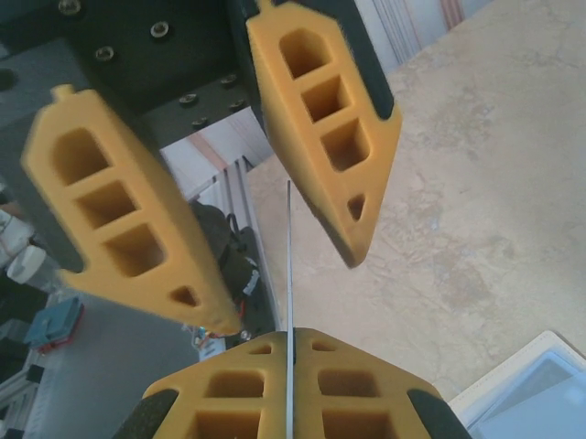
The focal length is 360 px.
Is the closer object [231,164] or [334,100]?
[334,100]

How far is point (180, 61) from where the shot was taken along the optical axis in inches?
4.30

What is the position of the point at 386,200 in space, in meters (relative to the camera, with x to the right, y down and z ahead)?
(0.123, -0.021, 0.464)

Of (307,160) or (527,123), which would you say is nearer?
(307,160)

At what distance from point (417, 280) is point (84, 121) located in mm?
359

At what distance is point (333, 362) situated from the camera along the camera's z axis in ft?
0.24

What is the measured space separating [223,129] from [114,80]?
2.036ft

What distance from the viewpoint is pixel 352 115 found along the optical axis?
0.282 ft

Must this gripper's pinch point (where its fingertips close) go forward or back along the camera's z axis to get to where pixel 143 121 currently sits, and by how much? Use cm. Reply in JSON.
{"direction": "forward", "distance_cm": 2.9}

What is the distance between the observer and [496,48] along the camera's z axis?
52.0 cm

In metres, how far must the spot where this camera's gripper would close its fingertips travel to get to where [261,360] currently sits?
0.02

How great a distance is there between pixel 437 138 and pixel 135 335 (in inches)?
21.70

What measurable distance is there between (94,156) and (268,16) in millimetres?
52

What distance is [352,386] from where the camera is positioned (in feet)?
0.24

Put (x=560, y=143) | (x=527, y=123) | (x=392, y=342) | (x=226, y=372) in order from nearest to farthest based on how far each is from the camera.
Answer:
(x=226, y=372)
(x=392, y=342)
(x=560, y=143)
(x=527, y=123)

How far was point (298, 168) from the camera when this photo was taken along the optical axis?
102 mm

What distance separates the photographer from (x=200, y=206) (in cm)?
43.1

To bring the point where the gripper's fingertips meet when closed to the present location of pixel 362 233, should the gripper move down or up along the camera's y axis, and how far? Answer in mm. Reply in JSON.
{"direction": "up", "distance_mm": 30}

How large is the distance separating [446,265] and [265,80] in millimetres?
335

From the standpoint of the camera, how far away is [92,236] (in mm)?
77

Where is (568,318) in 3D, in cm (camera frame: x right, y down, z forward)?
(22.2, 8.1, 28.6)

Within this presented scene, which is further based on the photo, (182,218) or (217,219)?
(217,219)

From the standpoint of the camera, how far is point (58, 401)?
1.961ft

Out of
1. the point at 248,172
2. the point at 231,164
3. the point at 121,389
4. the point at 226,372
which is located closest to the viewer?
the point at 226,372

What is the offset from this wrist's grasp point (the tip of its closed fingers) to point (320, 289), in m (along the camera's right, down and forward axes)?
(0.035, 0.054, 0.346)

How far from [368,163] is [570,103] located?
1.458ft

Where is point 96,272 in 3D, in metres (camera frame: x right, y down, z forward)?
(-0.042, 0.012, 0.078)
